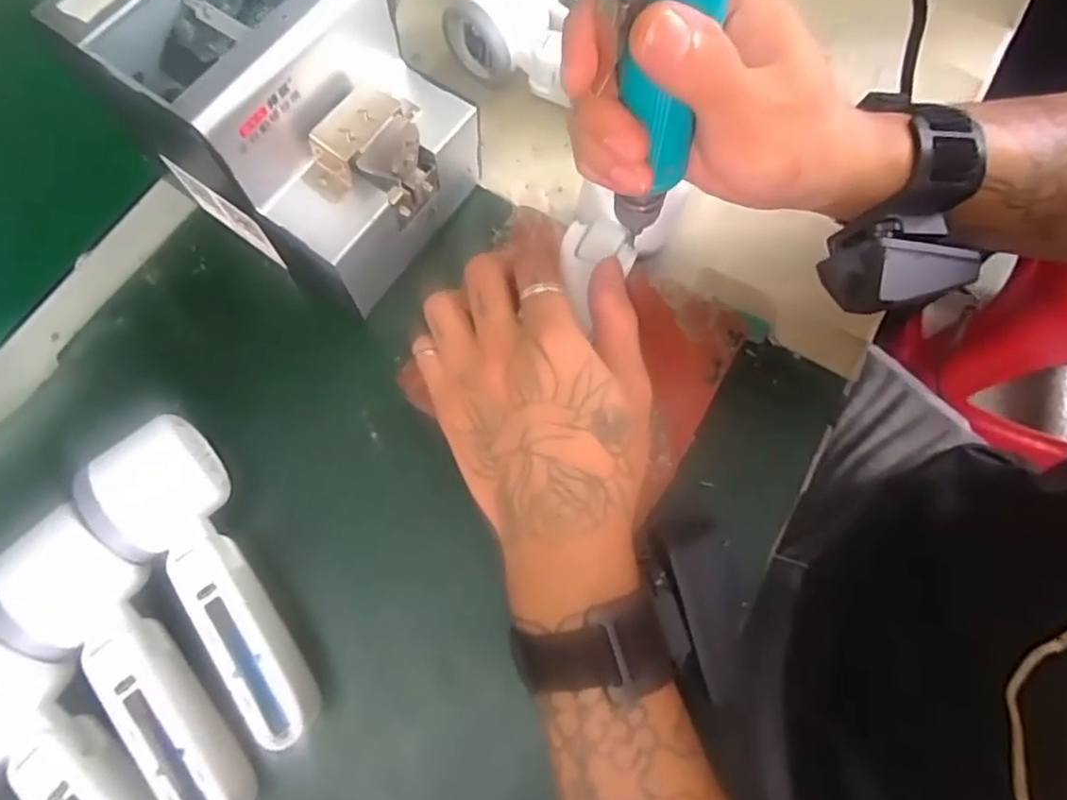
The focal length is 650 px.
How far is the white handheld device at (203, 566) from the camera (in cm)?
31.9
